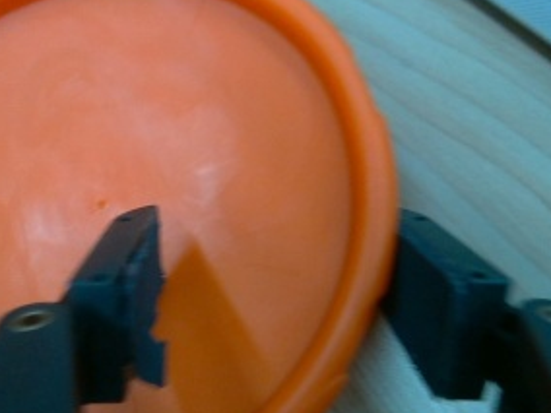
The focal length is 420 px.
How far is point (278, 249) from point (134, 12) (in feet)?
0.282

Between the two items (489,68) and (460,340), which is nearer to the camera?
(460,340)

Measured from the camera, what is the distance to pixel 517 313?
2.67 inches

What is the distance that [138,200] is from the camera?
0.322 feet

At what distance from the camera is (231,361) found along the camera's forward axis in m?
0.085

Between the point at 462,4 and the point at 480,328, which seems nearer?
the point at 480,328

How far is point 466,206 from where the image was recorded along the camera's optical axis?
122 mm

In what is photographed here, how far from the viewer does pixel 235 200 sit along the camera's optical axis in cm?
9.7

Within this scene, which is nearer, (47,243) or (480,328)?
(480,328)

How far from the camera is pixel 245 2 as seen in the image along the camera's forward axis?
11.5cm

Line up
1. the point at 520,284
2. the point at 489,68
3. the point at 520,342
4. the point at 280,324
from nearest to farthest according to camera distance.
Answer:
1. the point at 520,342
2. the point at 280,324
3. the point at 520,284
4. the point at 489,68

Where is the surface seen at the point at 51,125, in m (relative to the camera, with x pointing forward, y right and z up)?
(0.108, -0.061, 0.022)

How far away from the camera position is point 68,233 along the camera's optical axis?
0.095 meters

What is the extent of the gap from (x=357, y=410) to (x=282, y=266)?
4.0 cm

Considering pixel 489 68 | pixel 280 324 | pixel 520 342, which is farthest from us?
pixel 489 68

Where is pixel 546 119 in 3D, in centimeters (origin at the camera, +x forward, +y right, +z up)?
(13.4, 8.0, 2.6)

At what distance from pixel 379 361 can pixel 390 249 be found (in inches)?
1.36

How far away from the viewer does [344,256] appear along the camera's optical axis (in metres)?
0.091

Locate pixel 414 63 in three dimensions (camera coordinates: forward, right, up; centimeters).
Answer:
(14.2, 4.4, 4.7)

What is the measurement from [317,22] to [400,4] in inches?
2.52

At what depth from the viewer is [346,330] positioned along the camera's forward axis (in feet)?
0.267

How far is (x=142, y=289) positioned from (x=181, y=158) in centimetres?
4.0

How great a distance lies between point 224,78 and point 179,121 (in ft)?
0.054
